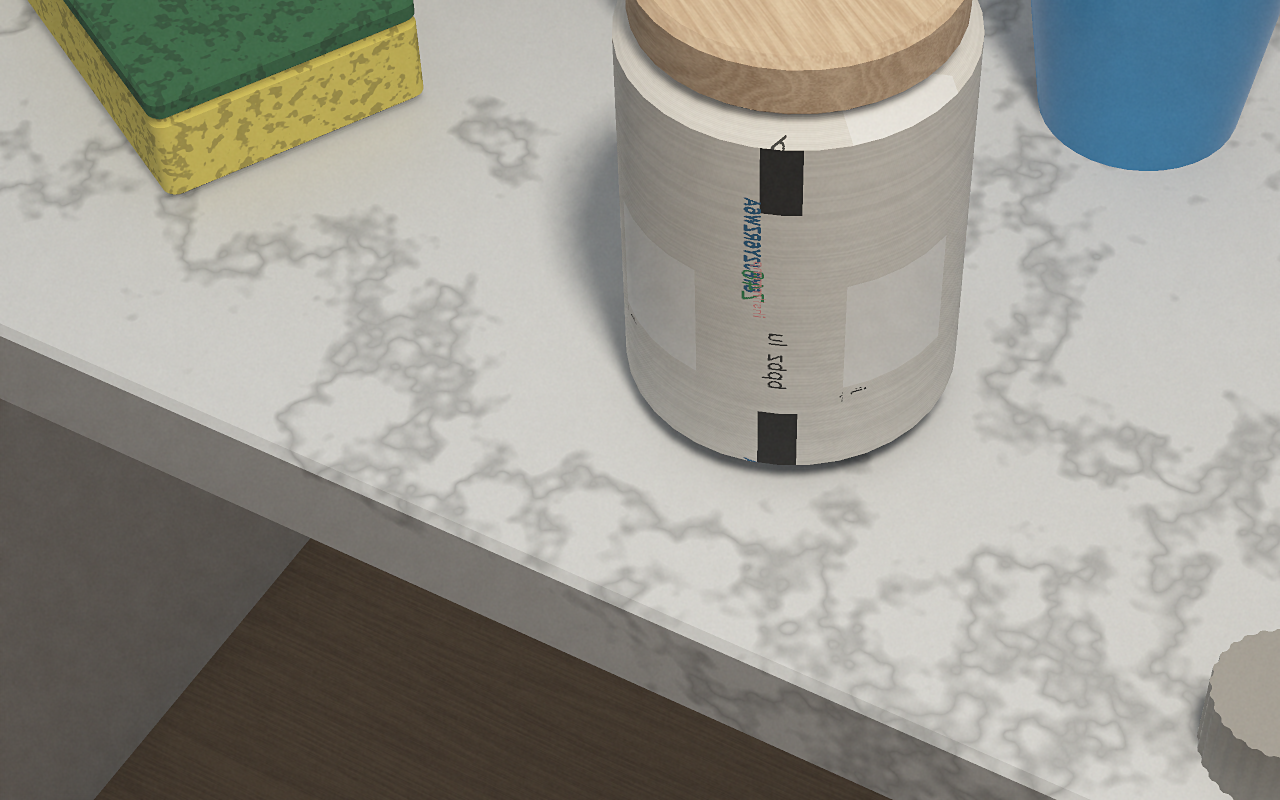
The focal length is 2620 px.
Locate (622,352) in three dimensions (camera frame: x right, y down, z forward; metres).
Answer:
(-0.004, -0.011, 0.616)

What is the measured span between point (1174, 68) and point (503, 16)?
7.19 inches

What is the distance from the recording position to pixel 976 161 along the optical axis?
656mm

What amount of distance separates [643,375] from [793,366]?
1.81 inches

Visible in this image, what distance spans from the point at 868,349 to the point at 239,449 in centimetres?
15.1

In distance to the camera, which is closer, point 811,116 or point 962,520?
point 811,116

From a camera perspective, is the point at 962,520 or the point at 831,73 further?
the point at 962,520

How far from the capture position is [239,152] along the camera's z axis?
25.79 inches

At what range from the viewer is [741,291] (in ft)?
1.788

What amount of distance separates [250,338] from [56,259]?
0.189ft

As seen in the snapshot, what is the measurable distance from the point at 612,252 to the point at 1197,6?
0.150 metres

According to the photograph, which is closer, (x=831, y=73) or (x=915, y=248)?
(x=831, y=73)

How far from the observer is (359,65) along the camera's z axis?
2.159 feet

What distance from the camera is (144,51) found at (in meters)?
0.644

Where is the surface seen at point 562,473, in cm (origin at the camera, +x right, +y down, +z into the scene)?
(-1.8, 1.7, 59.1)

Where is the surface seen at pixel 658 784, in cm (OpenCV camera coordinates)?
(0.9, 19.3, 131.6)

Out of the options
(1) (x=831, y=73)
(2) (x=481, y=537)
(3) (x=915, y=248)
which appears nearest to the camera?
(1) (x=831, y=73)

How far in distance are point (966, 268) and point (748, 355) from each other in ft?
0.308

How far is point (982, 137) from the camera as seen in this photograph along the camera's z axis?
0.662 m

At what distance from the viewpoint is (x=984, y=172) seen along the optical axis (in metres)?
0.654

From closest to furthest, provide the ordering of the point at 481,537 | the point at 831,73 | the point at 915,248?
the point at 831,73, the point at 915,248, the point at 481,537

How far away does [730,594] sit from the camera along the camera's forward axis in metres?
0.567

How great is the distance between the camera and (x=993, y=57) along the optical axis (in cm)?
68.3
